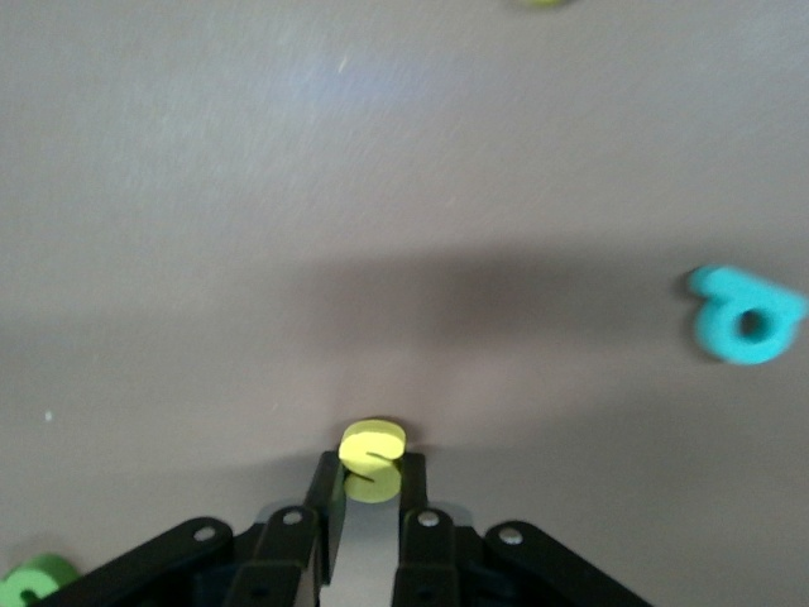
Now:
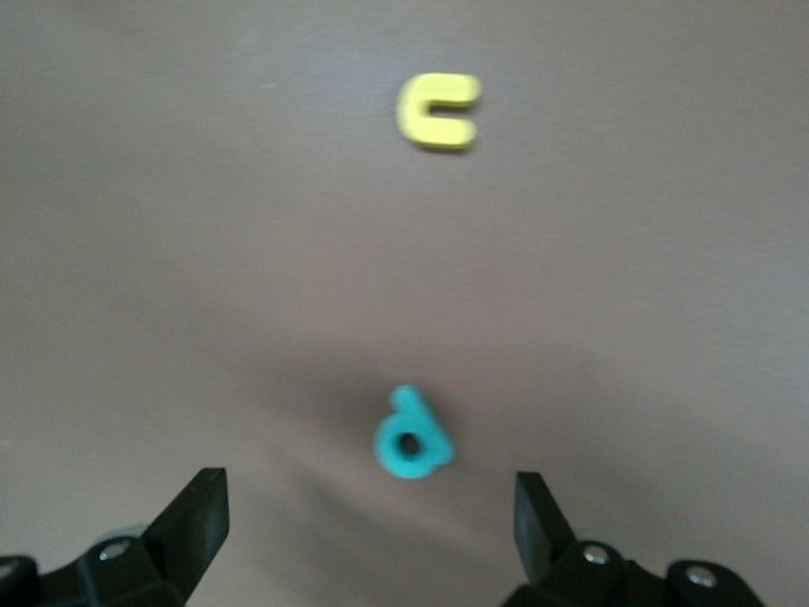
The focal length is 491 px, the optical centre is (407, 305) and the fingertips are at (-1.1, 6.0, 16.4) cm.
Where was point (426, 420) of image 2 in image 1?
[768, 289]
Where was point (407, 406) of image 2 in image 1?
[733, 286]
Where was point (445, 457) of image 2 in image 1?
[802, 312]
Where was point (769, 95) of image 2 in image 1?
out of view
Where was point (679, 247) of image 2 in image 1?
out of view
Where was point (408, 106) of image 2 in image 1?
out of view
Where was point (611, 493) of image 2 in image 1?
out of view
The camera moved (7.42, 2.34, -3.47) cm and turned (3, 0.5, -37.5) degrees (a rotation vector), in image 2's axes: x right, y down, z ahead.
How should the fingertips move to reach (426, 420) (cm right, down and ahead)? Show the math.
Same point in image 1: (768, 289)
Lens distortion: small
Without the rotation = (768, 289) rotated by (-3, -0.5, 37.5) degrees = (693, 536)
Parallax in x = 693 - 426 = 267 px
Pixels from centre = 693 - 407 = 286 px
Depth = (focal length * move right - pixels from centre * move ahead) / parallax = (491 * 7.42 - 286 * (-3.47)) / 267 = (3643.22 - (-992.42)) / 267 = 4635.64 / 267 = 17.4 cm
Right of the camera = (x - centre x) * depth / focal length = (426 - 407) * 17.4 / 491 = 0.7 cm
Down from the camera = (y - centre y) * depth / focal length = (420 - 305) * 17.4 / 491 = 4.1 cm
Offset = (right, down, depth) - fingertips = (0.7, 4.1, 17.4) - (-1.1, 6.0, 16.4) = (1.8, -1.9, 1.0) cm
Between the fingers? maybe
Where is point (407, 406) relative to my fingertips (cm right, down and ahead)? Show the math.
Same point in image 1: (733, 286)
Lens distortion: small
Without the rotation = (733, 286) rotated by (-3, -0.5, 37.5) degrees = (666, 512)
Parallax in x = 666 - 407 = 259 px
Pixels from centre = 666 - 407 = 259 px
Depth = (focal length * move right - pixels from centre * move ahead) / parallax = (491 * 7.42 - 259 * (-3.47)) / 259 = (3643.22 - (-898.73)) / 259 = 4541.95 / 259 = 17.5 cm
Right of the camera = (x - centre x) * depth / focal length = (407 - 407) * 17.5 / 491 = 0.0 cm
Down from the camera = (y - centre y) * depth / focal length = (406 - 305) * 17.5 / 491 = 3.6 cm
Offset = (right, down, depth) - fingertips = (0.0, 3.6, 17.5) - (-1.1, 6.0, 16.4) = (1.1, -2.4, 1.1) cm
Between the fingers? no
